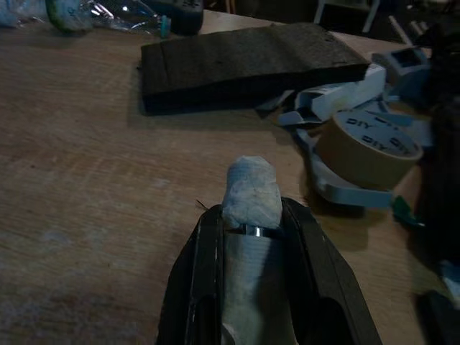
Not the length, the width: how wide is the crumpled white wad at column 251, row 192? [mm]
I'd put it at 19 millimetres.
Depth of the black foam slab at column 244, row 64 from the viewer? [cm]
Its depth is about 29.2 centimetres.
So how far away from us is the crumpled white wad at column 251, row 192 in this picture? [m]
Depth: 0.099 metres.
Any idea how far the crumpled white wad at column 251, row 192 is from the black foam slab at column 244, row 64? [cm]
Looks like 22.4 centimetres.
